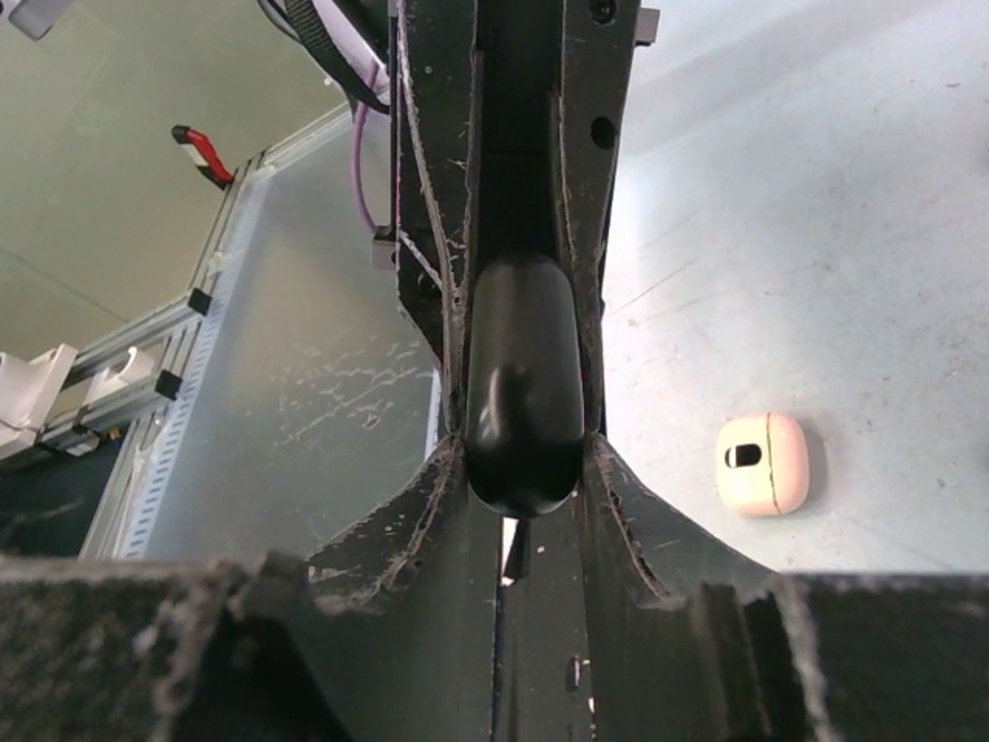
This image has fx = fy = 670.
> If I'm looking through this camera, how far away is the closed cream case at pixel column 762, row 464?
329 mm or so.
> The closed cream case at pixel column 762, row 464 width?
roughly 45 mm
